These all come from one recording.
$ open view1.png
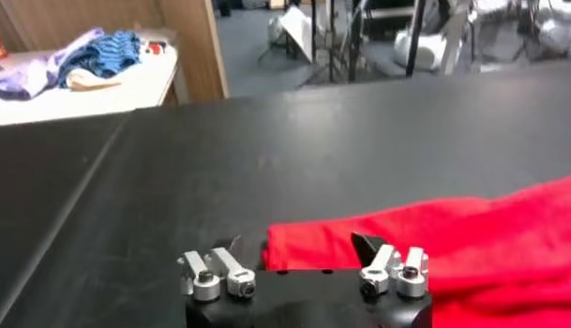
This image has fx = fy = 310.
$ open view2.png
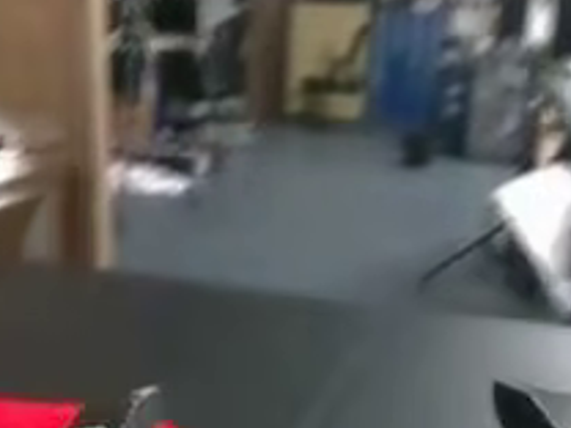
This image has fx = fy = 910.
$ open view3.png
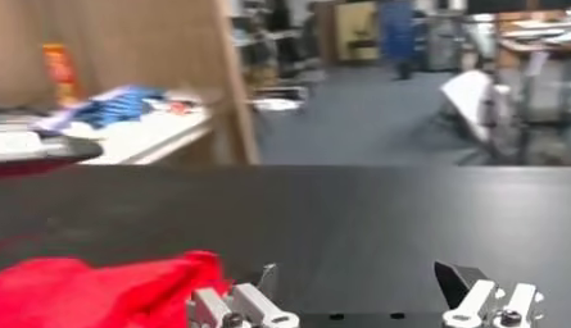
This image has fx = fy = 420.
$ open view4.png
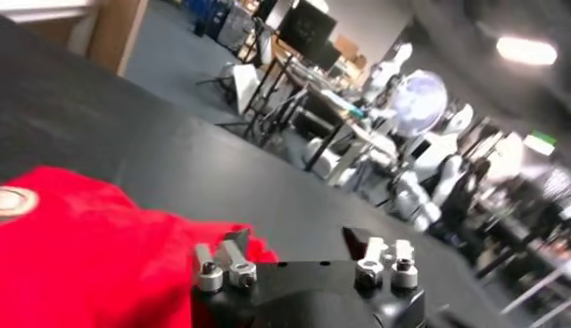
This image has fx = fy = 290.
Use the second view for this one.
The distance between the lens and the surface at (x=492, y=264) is 3159 mm.
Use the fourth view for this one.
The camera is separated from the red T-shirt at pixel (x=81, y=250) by 211 mm.
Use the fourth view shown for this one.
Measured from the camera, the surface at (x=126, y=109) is 444 mm away.
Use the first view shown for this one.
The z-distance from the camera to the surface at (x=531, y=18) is 1400 mm.
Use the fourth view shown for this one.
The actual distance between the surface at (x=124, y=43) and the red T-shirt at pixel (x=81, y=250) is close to 843 mm.
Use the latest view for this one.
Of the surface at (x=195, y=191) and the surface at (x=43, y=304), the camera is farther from the surface at (x=195, y=191).
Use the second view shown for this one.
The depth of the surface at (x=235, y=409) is 424 mm.
